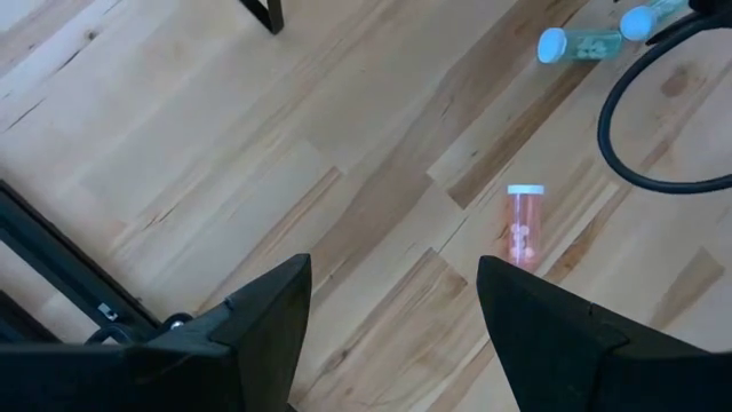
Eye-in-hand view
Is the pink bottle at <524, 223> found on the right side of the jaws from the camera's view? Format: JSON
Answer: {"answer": true}
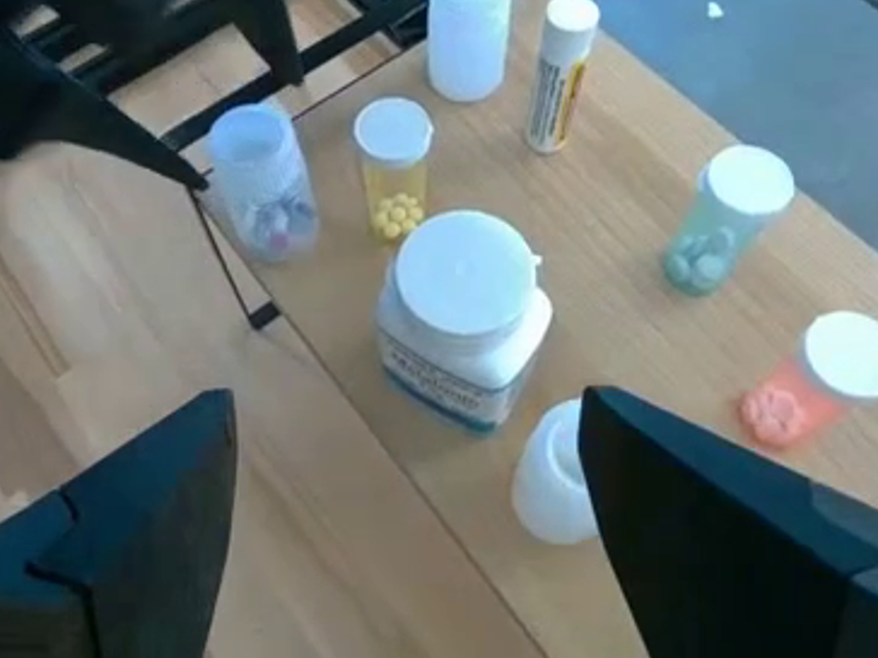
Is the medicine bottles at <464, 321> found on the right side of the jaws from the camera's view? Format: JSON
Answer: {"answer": true}
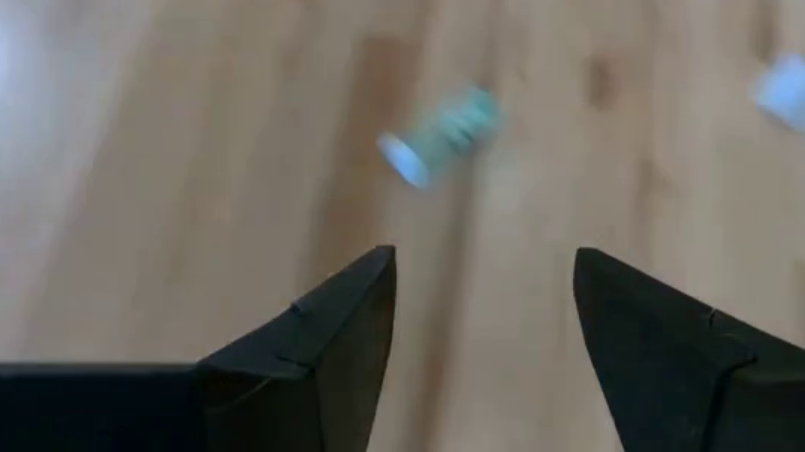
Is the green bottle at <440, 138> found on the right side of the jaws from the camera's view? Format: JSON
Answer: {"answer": false}
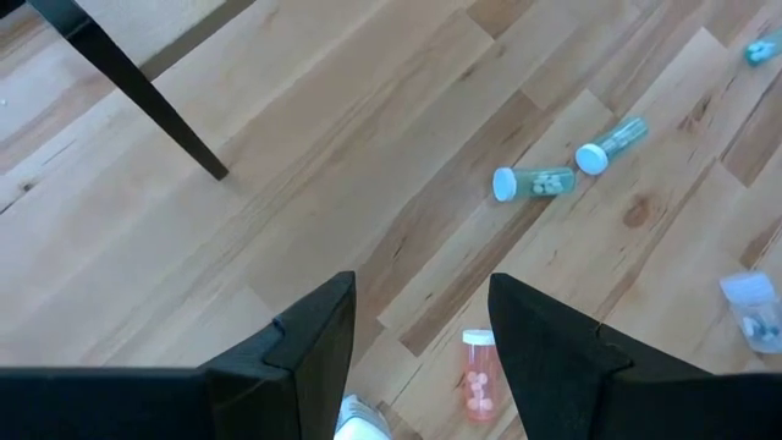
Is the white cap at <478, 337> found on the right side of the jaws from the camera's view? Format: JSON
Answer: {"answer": true}
